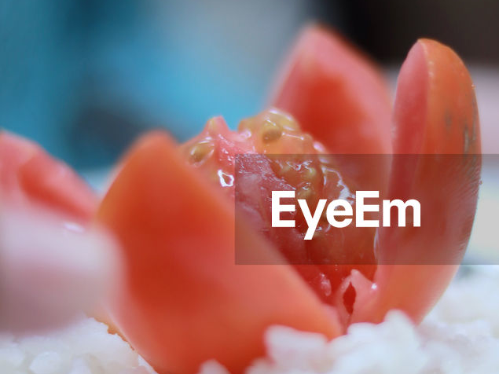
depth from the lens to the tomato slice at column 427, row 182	0.229 metres.
